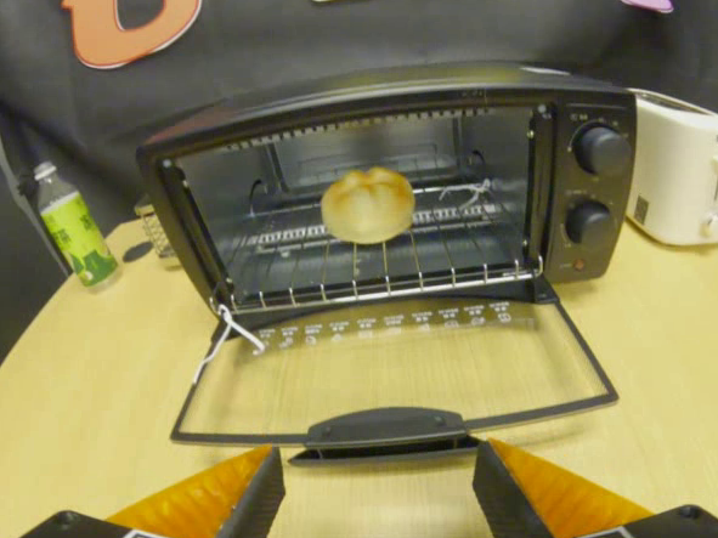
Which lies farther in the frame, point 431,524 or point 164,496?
point 431,524

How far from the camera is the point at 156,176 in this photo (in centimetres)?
23.2

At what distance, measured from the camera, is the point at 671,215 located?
1.001 feet

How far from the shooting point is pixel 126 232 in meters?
0.624

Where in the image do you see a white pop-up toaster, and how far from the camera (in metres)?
[685,170], 0.266 metres

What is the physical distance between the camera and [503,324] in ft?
0.927

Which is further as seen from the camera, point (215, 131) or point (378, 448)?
point (215, 131)

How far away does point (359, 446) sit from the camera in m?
0.173

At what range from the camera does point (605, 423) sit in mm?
192

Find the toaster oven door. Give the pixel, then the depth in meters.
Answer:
[394, 371], 0.262 meters

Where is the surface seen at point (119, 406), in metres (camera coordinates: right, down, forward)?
(-0.204, 0.125, 0.272)

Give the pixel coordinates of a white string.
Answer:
[229,327]

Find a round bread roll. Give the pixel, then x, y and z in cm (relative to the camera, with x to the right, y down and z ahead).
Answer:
(367, 204), at (0.5, -5.1, 27.0)

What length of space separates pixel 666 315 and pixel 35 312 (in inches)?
39.99

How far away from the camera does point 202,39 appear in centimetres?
51.8

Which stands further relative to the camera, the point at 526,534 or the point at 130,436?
the point at 130,436

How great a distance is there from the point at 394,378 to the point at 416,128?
31.2 centimetres

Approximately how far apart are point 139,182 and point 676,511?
0.800 meters

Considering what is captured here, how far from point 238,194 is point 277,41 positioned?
39.2cm

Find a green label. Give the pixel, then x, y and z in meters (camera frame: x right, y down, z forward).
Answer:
[75,225], at (-0.347, -0.072, 0.396)

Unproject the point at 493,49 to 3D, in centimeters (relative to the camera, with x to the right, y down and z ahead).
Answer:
(20.9, -41.9, 52.7)

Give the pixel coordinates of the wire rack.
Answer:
[369, 267]

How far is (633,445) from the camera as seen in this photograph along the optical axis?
173 millimetres
